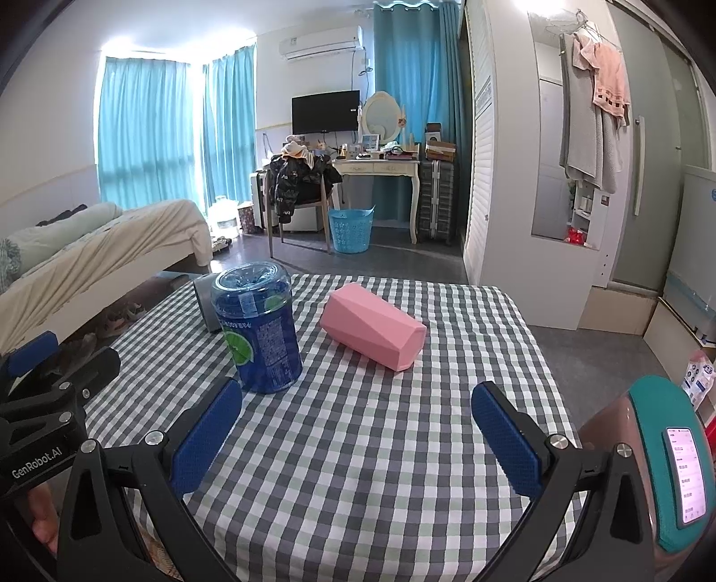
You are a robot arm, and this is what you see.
The estimated depth of the pink faceted cup seen at [374, 327] from the camera is 0.26 m.
The range from the camera to the point at [475, 225] is 1.46 m.
From the camera's viewpoint, the closer of the blue cut-off drink bottle seen at [260, 327] and the point at [441, 148] is the blue cut-off drink bottle seen at [260, 327].
Looking at the point at [285, 233] and the point at [474, 106], the one further back is the point at [285, 233].
The z-distance from the camera to the point at [372, 62] is 1.96 m.
The point at [418, 393] sits 0.24 m from the camera.
The point at [477, 234] appears at a camera distance of 1.37 m.
The blue cut-off drink bottle seen at [260, 327] and the pink faceted cup seen at [374, 327] are 0.11 m apart.
